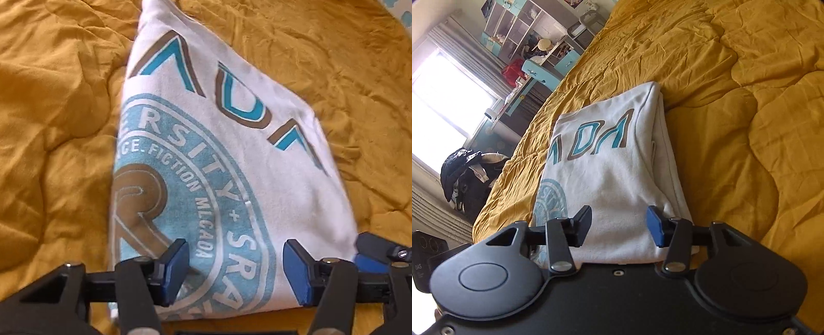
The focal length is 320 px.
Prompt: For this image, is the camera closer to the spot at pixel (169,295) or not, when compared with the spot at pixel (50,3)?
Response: yes

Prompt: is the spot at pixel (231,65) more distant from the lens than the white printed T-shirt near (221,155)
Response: yes

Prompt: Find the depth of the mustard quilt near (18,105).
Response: 18 cm

